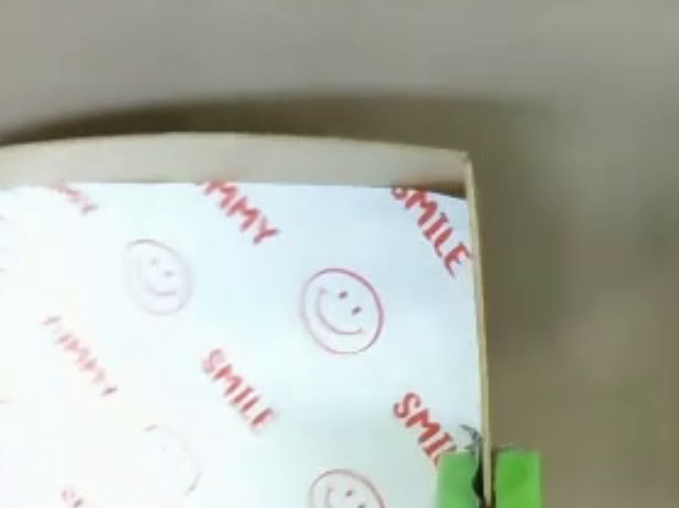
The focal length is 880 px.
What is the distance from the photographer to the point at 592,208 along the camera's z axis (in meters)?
0.171

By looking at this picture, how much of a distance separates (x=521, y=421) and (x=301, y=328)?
52 millimetres

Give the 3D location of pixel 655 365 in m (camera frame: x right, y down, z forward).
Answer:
(0.065, 0.023, 0.174)

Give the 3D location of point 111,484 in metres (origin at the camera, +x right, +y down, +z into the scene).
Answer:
(-0.054, 0.053, 0.197)

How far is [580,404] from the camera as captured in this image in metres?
0.179

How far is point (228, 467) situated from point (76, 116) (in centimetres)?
8.6

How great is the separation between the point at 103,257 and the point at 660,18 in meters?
0.124

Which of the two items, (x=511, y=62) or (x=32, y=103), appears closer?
(x=511, y=62)

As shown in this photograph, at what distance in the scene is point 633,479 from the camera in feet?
0.590

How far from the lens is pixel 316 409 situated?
0.175 metres

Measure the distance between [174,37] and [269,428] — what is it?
0.280 ft

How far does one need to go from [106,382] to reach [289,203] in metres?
0.061

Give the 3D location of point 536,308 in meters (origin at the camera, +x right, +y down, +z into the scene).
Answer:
(0.040, 0.011, 0.178)

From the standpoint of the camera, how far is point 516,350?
0.593ft

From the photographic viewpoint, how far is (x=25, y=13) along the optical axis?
0.643 ft

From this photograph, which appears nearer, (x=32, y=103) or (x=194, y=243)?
(x=194, y=243)

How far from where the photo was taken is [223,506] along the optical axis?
187mm

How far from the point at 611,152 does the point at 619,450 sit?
0.064 metres

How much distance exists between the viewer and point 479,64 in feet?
0.562

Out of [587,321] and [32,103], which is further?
[32,103]

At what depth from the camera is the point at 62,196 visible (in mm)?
187
